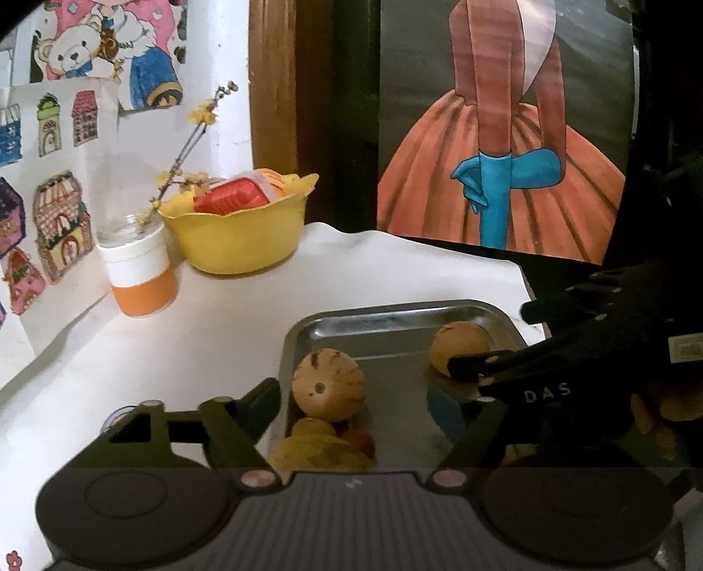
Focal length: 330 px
### Does the yellow fruit located at <328, 381> measure more than 10 cm in width?
No

### To get to the yellow bowl located at <242, 240>, which way along the depth axis does the yellow fruit located at <328, 381> move, closer to the camera or farther from it?
farther

### Image-space vertical direction needed to move the yellow bowl located at <242, 240> onto the yellow fruit located at <328, 381>: up or down?
down

